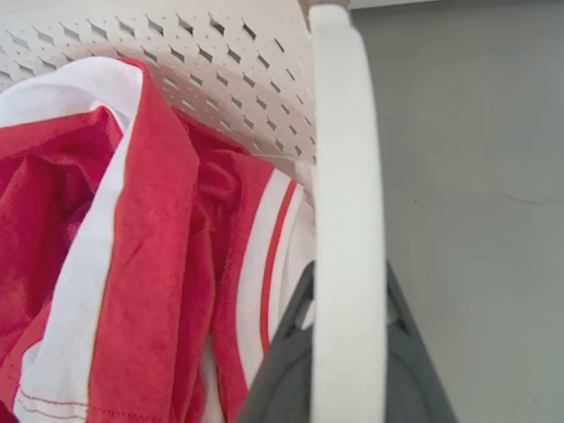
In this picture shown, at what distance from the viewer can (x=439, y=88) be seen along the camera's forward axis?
0.245 meters

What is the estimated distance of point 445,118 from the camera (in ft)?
0.784

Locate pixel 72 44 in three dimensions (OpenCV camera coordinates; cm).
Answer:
(-8.3, -6.7, 18.7)

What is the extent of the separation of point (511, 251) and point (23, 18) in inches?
9.30

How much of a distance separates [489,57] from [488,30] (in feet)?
0.056

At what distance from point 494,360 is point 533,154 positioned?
0.110 meters

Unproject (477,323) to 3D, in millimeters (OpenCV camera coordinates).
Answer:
(97, 56, 207)

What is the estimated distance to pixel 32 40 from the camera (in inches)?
7.37

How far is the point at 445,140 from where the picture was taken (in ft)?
0.773

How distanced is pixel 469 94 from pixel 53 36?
202 millimetres

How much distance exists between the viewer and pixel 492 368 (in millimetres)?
200

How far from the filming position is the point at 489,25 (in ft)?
0.797

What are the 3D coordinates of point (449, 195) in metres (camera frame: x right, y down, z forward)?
(0.090, -0.009, 0.226)

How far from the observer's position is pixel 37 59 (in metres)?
0.195

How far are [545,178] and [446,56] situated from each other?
0.091 metres

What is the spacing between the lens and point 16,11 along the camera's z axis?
0.177 metres

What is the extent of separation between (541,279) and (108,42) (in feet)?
0.728

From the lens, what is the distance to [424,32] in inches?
10.09
